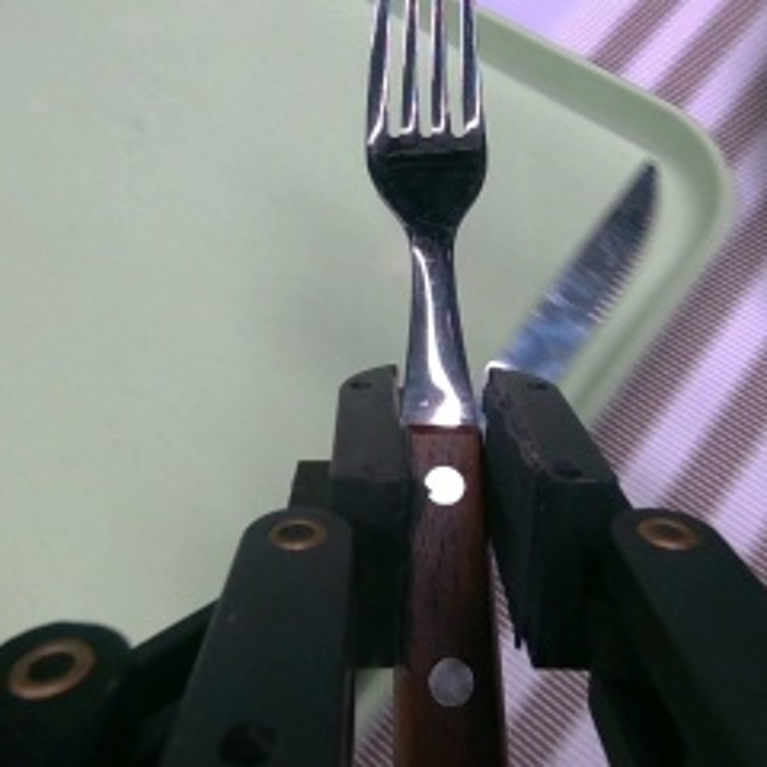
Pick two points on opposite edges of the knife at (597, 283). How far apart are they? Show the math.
Physical size ≈ 1.4 cm
Edges: (570, 264), (614, 296)
Size in pixels = √((614 − 570)² + (296 − 264)²) = 54 px
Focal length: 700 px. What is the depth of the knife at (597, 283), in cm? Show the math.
Depth = focal length × physical size ÷ size in pixels = 700 × 1.4 ÷ 54 = 18.1 cm
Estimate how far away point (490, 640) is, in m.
0.083
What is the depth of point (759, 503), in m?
0.165
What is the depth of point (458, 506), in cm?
8.8
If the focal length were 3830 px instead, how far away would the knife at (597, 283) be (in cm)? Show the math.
Depth = focal length × physical size ÷ size in pixels = 3830 × 1.4 ÷ 54 = 99.3 cm
